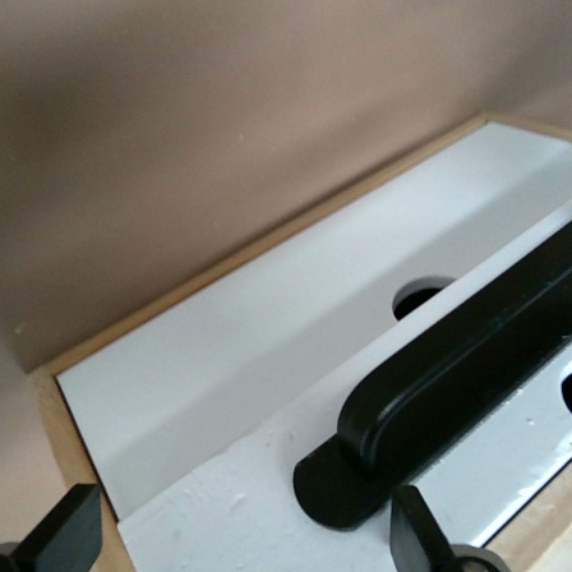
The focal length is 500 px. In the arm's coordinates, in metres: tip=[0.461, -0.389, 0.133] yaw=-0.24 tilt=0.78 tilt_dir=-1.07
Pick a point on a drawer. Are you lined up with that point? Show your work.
Drawer: at (289, 341)
Spot straight below the gripper: (107, 297)
Error right in the picture ≈ 0.065 m
Error up in the picture ≈ -0.012 m
Picture right, in the arm's axes = (cos(yaw), sin(yaw)) = (cos(-0.24), sin(-0.24)) = (0.971, -0.238)
Picture up, in the arm's axes = (-sin(yaw), cos(yaw)) = (0.238, 0.971)
Move = error right * picture right + error up * picture up = 0.065 * (0.971, -0.238) + (-0.012) * (0.238, 0.971) = (0.060, -0.027) m
New position = tip + move = (0.461, -0.389) + (0.060, -0.027) = (0.521, -0.416) m
Distance to move = sqrt(0.060^2 + (-0.027)^2) = 0.066 m
Lined up (within 0.02 m)? 0.066 >= 0.02, so no
